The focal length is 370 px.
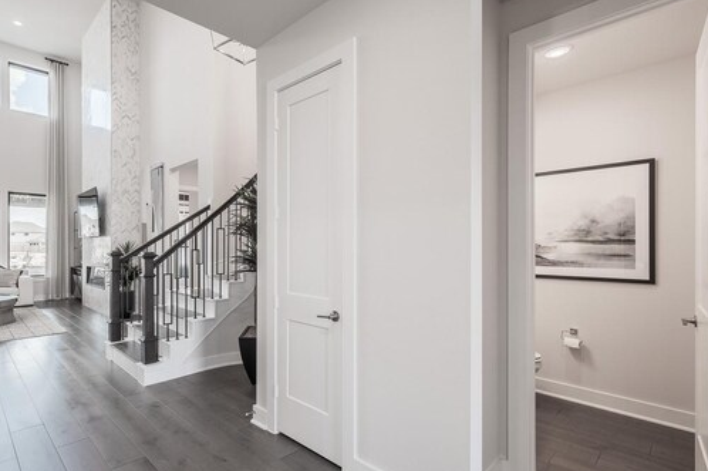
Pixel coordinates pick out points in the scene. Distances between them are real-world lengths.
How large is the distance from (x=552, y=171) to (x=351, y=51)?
7.99 feet

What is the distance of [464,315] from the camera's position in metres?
1.63

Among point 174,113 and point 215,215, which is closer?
point 215,215

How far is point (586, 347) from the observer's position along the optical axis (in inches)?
131

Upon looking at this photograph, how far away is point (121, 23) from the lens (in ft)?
22.5

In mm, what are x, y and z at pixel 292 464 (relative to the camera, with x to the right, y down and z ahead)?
(-378, 1368, 2161)

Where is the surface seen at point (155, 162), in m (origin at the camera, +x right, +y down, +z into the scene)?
(-3.59, -1.30, 6.46)

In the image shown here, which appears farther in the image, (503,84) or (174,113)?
(174,113)

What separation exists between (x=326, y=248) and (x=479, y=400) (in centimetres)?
113

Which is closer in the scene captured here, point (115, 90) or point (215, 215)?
point (215, 215)

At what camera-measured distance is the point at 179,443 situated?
2344 mm

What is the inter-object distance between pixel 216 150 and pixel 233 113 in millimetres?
610

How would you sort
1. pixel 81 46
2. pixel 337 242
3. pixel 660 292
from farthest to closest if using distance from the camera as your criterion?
pixel 81 46 > pixel 660 292 > pixel 337 242

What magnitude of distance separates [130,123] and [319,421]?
23.1 ft

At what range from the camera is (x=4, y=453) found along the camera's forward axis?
2155 millimetres

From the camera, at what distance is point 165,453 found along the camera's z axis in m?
2.22

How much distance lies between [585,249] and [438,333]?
7.87 feet

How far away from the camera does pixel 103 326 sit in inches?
219

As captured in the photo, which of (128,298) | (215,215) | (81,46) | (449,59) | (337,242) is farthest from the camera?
(81,46)

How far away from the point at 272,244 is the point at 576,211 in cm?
271

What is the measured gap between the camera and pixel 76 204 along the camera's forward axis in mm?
8741

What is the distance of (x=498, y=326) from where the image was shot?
84.7 inches

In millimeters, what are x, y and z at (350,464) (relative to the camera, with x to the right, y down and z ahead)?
(-28, 1273, 2034)
